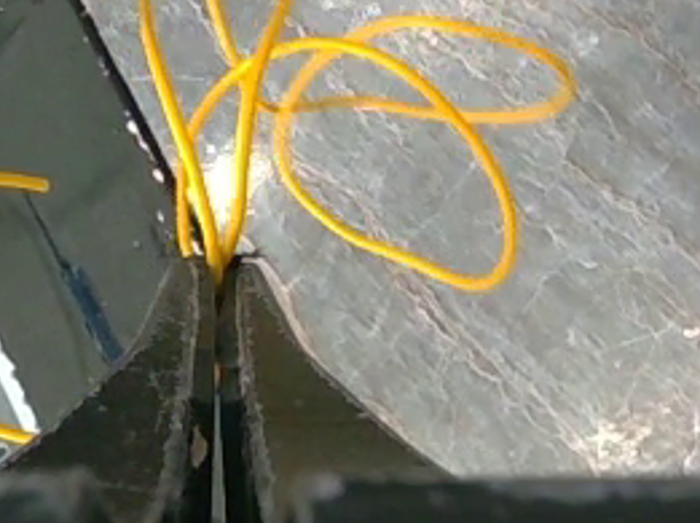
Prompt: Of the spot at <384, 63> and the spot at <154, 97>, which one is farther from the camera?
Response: the spot at <154, 97>

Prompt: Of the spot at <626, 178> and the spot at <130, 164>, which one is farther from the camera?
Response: the spot at <130, 164>

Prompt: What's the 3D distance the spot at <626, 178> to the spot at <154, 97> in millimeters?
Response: 155 millimetres

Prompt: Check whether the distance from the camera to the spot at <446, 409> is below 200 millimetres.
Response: nope

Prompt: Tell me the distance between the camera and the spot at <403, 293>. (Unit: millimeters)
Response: 304 millimetres

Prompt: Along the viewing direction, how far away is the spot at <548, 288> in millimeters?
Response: 280 millimetres

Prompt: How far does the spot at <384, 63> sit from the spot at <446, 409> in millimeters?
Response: 99 millimetres

